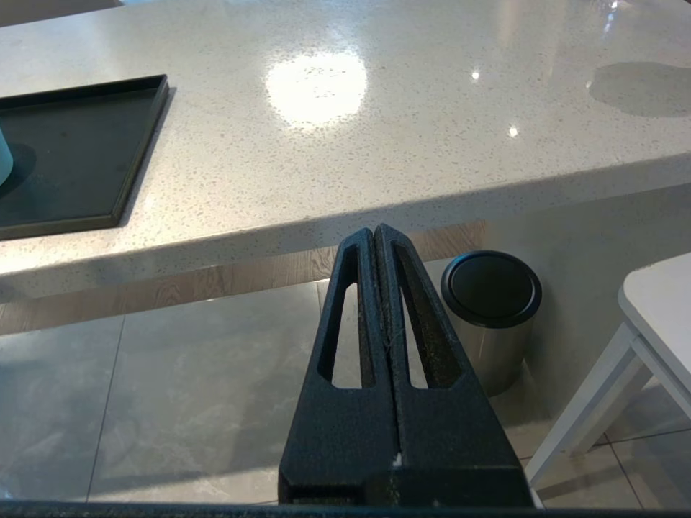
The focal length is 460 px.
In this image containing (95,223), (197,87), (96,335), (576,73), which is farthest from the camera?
(96,335)

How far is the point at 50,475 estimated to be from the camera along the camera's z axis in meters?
1.095

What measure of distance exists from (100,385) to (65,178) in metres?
0.968

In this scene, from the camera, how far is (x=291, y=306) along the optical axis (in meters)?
1.347

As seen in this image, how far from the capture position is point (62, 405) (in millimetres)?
1210

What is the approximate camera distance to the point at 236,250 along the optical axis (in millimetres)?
401

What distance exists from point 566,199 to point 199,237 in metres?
0.324

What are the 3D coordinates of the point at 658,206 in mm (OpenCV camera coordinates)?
(422, -71, 625)

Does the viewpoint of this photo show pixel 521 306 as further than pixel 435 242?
No

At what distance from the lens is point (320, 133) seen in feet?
1.540

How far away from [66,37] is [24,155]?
0.328m

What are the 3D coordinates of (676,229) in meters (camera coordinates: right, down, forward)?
(0.432, -0.038, 0.605)

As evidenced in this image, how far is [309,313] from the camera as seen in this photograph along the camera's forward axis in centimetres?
132.7

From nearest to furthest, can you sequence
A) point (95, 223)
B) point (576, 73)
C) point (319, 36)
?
point (95, 223)
point (576, 73)
point (319, 36)

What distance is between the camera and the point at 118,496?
1044 millimetres

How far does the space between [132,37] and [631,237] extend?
0.804 meters

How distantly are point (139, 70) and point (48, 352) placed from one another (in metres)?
1.067

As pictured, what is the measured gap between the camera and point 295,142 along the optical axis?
1.518 feet

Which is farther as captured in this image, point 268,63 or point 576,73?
point 268,63

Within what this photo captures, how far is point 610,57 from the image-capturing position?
1.673 feet

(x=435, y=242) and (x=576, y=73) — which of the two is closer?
(x=576, y=73)

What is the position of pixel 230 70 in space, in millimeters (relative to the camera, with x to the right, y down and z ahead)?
(-145, -239, 582)

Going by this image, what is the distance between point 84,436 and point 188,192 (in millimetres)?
1021
